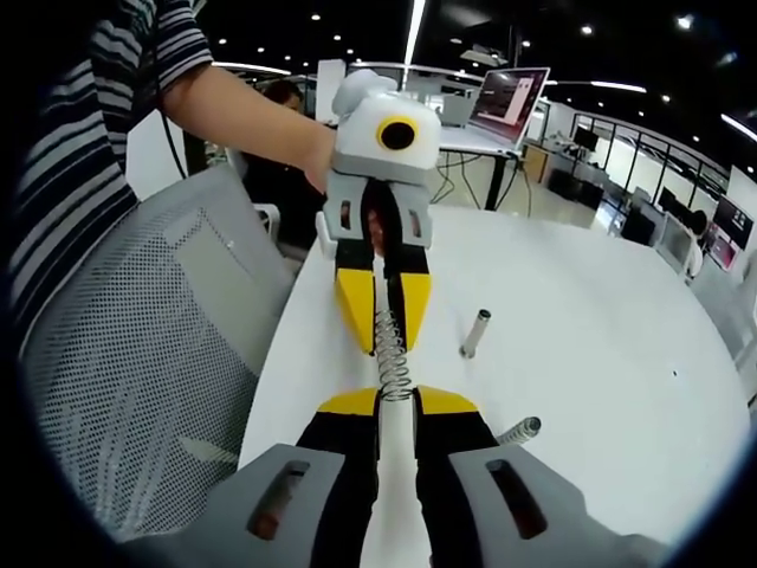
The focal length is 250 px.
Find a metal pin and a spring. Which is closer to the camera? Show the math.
Metal pin: pixel (468, 348), depth ≈ 22.9 cm
Spring: pixel (390, 352), depth ≈ 13.1 cm
Depths: 13.1 < 22.9
Closer to the camera: spring
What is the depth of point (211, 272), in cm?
19.0
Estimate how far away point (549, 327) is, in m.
0.271
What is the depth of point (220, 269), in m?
0.202
